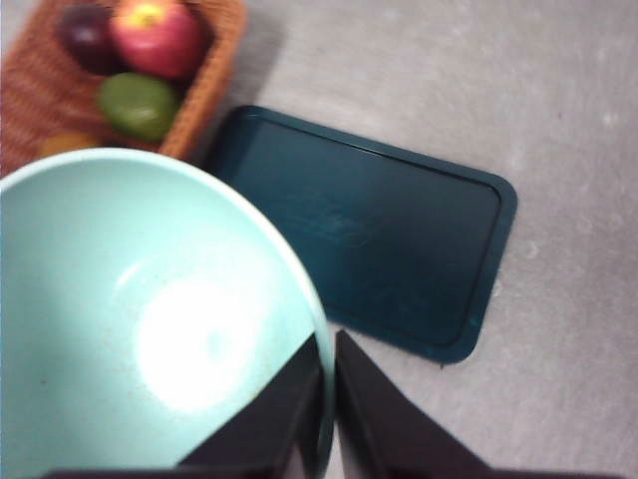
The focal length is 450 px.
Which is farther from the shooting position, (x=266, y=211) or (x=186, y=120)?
(x=266, y=211)

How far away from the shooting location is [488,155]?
1.274 ft

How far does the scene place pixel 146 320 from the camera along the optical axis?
0.516ft

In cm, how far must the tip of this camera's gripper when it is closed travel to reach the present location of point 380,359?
23.8

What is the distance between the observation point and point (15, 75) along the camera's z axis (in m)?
0.40

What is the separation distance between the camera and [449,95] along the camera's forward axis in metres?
0.41

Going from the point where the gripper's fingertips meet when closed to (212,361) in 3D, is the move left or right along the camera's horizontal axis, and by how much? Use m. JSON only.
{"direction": "left", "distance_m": 0.041}

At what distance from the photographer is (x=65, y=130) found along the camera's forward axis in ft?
1.41

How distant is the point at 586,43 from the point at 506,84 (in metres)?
0.08

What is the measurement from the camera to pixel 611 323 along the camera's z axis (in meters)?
0.34

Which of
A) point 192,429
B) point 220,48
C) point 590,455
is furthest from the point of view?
point 220,48

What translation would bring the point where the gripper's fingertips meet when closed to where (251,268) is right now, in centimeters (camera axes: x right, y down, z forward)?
(-2.6, -2.0, 2.3)

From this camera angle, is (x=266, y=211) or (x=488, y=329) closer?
(x=488, y=329)

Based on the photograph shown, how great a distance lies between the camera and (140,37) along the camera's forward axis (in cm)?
36.8

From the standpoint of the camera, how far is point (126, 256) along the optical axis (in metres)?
0.15

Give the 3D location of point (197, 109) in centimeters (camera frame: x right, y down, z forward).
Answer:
(-10.3, -10.3, 35.9)

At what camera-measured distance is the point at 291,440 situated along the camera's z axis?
0.07m

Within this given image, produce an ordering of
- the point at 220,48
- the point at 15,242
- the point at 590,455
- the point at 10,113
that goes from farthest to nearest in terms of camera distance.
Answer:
1. the point at 10,113
2. the point at 220,48
3. the point at 590,455
4. the point at 15,242

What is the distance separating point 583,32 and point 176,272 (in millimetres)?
434

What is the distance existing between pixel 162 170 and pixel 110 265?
0.171 ft

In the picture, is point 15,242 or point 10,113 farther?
point 10,113

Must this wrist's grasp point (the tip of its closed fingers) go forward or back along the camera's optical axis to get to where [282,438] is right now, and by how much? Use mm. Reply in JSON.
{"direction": "back", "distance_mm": 50}

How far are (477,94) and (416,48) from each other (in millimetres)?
74

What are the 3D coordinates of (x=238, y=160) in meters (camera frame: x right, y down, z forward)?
(-0.080, -0.071, 0.409)

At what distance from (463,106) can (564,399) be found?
9.95 inches

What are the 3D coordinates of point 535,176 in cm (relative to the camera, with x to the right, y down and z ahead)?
(17.5, -5.2, 37.9)

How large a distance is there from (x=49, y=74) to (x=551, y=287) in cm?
47.8
